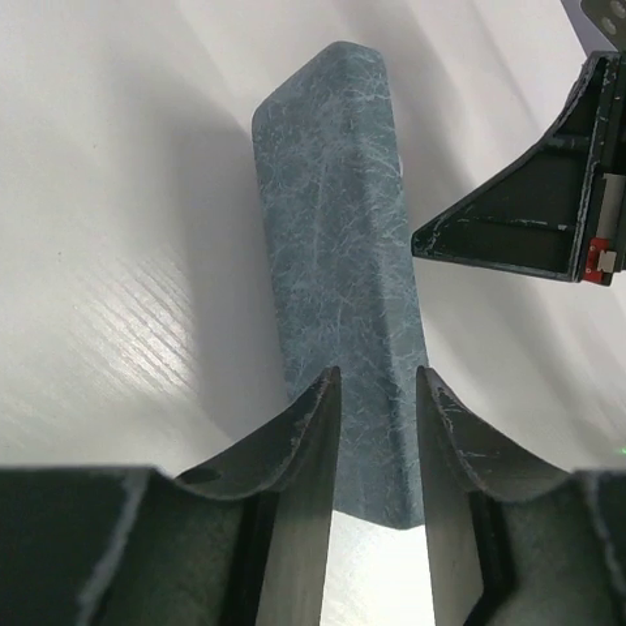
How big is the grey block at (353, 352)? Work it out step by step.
Physical size: about 15.1 cm
Edges: (314, 59), (377, 522)
Size in the image = sqrt((377 - 314)^2 + (522 - 59)^2) = 467 px
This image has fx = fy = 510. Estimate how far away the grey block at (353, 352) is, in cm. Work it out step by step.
Depth = focal length * physical size / size in the image = 510 * 15.1 / 467 = 16.5 cm
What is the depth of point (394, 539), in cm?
25.0
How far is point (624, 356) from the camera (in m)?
0.442
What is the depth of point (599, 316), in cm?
42.0
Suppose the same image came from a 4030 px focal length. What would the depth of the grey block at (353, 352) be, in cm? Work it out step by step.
Depth = focal length * physical size / size in the image = 4030 * 15.1 / 467 = 130.3 cm
